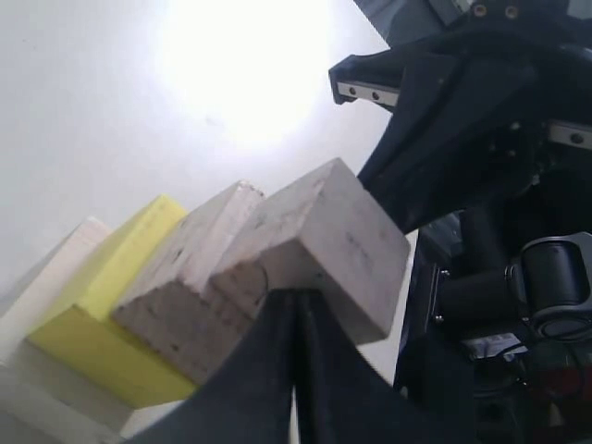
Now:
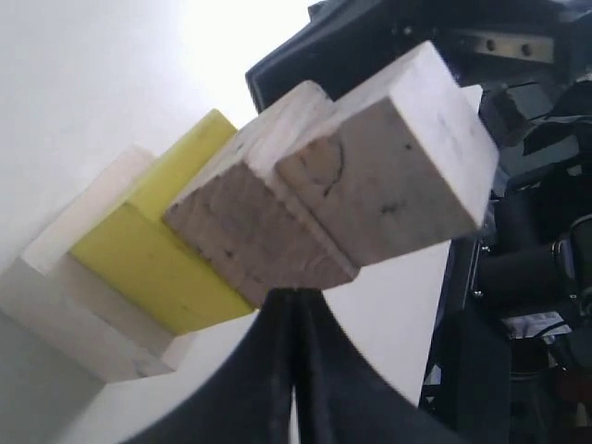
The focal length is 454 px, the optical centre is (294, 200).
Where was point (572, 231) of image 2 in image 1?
[522, 255]
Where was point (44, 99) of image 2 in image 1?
[2, 169]
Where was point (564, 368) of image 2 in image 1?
[525, 383]
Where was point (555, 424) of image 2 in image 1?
[532, 423]
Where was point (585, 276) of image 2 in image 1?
[535, 299]
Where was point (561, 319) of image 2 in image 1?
[517, 340]
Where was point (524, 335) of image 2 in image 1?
[486, 354]
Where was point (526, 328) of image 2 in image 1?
[487, 348]
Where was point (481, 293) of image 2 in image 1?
[442, 318]
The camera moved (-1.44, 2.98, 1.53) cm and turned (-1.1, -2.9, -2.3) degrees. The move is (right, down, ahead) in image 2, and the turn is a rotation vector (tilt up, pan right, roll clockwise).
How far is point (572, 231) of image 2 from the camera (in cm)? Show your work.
Same point in image 1: (522, 255)
Lens distortion: small
Without the rotation = (522, 255) rotated by (1.1, 2.9, 2.3) degrees = (549, 257)
Parallax in y = 257 - 231 = 26 px
Pixels from centre = 257 - 200 = 57 px
Depth = (focal length · move down - pixels from centre · move ahead) / parallax = (454 · 2.98 - 57 · 1.53) / 26 = (1352.92 - 87.21) / 26 = 1265.71 / 26 = 48.7 cm
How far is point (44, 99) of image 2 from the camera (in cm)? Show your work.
Same point in image 1: (2, 169)
Lens distortion: small
Without the rotation = (2, 169) rotated by (1.1, 2.9, 2.3) degrees = (35, 150)
Parallax in y = 150 - 99 = 51 px
Pixels from centre = 150 - 200 = -50 px
Depth = (focal length · move down - pixels from centre · move ahead) / parallax = (454 · 2.98 - (-50) · 1.53) / 51 = (1352.92 - (-76.5)) / 51 = 1429.42 / 51 = 28.0 cm
